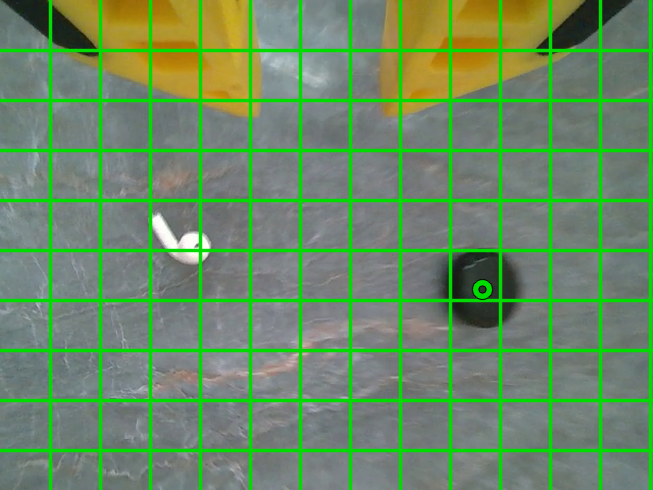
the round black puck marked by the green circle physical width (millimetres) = 47
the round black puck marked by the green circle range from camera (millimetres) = 238
